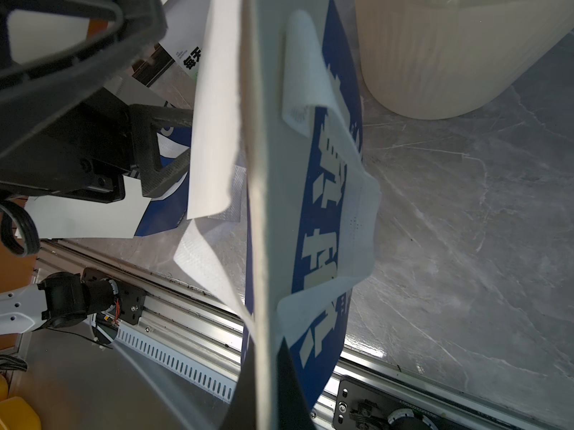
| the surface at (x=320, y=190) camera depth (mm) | 119 |
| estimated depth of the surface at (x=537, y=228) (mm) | 338 |
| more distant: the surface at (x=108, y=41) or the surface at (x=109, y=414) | surface at (x=109, y=414) |
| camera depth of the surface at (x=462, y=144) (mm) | 370 |
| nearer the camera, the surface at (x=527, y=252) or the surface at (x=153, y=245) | surface at (x=527, y=252) |
